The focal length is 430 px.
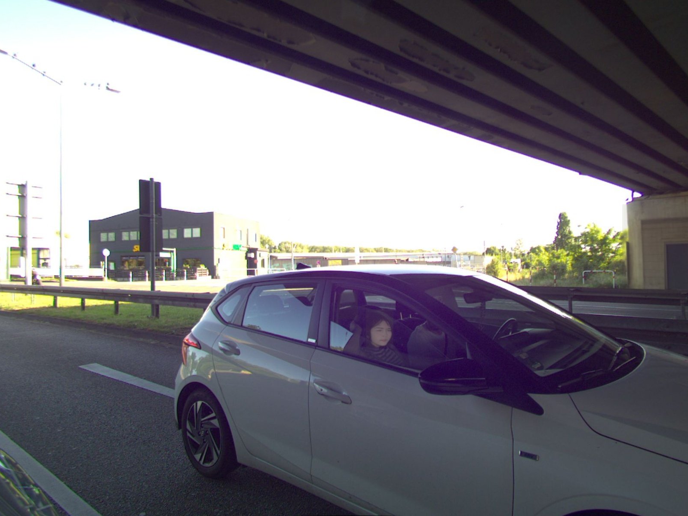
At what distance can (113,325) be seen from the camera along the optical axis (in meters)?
9.83

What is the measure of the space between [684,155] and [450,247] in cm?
1660

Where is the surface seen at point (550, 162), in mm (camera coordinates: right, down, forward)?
(7366, -3313, 15231)

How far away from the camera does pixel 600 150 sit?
49.7 ft

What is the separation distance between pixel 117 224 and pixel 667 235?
175 feet

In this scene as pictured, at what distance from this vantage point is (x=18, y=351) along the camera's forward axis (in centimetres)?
774

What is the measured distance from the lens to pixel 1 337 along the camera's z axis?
940cm

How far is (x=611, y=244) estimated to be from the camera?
4715cm

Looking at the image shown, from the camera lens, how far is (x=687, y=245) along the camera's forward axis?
1977 centimetres

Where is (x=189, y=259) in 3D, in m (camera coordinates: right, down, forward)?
(-17.50, 0.17, 48.94)

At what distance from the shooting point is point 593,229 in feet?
158

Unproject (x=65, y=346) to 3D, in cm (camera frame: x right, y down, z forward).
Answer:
(-526, 162, 817)

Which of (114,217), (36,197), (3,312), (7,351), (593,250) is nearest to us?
(7,351)

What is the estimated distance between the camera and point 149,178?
1111 cm

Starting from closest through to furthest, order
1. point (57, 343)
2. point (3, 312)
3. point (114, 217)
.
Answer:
point (57, 343) < point (3, 312) < point (114, 217)

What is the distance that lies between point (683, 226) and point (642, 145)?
7614mm

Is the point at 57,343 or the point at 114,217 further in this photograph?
the point at 114,217

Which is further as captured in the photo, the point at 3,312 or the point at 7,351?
the point at 3,312

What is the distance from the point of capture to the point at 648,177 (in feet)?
58.8

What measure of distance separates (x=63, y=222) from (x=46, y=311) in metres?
8.01

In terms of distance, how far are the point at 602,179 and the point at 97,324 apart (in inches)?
763

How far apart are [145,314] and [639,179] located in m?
20.0

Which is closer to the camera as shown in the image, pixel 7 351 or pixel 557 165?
pixel 7 351
